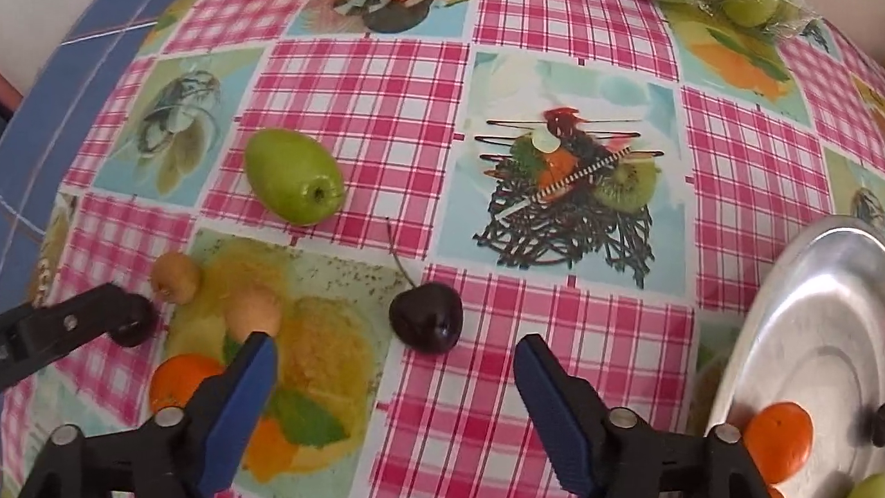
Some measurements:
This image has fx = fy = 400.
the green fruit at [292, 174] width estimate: 37 millimeters
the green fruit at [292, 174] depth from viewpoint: 155 millimeters
